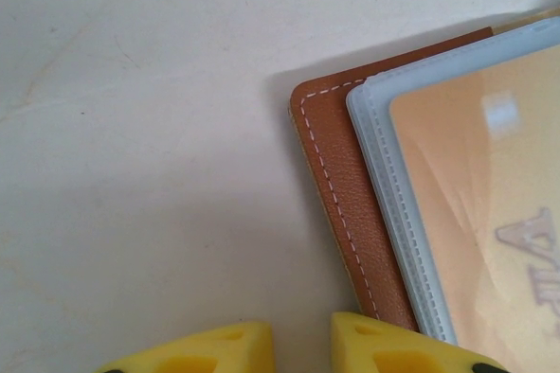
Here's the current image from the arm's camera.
Say right or left: which way should the card located at x=496, y=140 move to be centred horizontally in this photo? -> left
Which side of the image would the card located at x=496, y=140 move toward on its way to the leather cover located at x=319, y=112, the left or the right? -> left
